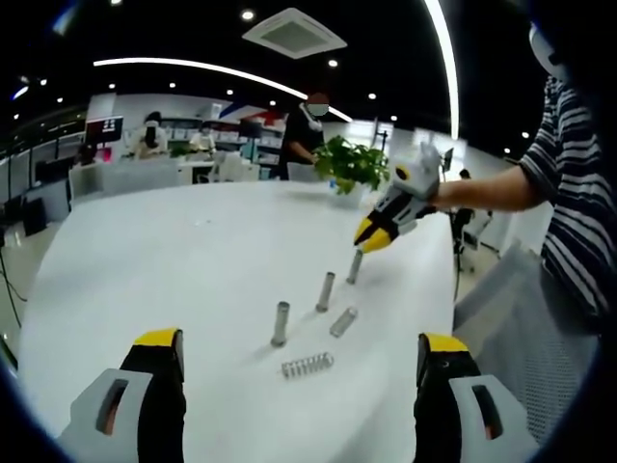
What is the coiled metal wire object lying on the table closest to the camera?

A metal spring

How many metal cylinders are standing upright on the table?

There are three upright metal cylinders.

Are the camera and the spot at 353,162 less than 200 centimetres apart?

Yes.

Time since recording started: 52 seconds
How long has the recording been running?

52 seconds

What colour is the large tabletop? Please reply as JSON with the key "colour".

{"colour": "white"}

